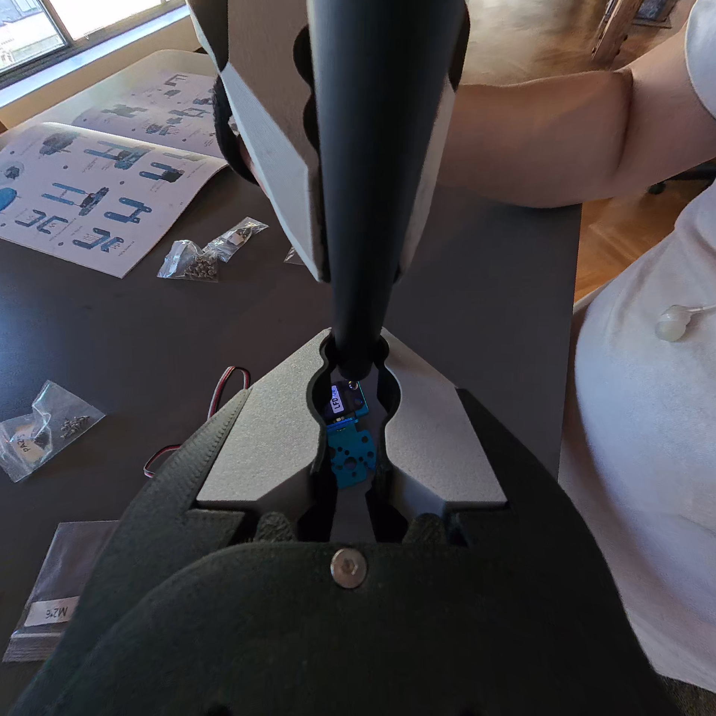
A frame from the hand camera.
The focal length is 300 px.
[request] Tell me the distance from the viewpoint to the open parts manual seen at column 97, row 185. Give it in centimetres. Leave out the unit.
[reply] 34.3
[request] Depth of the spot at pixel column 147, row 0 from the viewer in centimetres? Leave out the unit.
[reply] 297.9
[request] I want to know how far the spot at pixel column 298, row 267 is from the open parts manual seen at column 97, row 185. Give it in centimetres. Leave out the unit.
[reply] 27.1
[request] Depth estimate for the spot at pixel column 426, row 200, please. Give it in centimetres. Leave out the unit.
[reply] 8.4
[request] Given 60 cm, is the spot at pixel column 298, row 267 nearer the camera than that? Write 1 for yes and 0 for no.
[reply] 1
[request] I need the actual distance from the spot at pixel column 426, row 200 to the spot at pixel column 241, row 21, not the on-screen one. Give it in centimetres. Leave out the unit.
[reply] 7.2
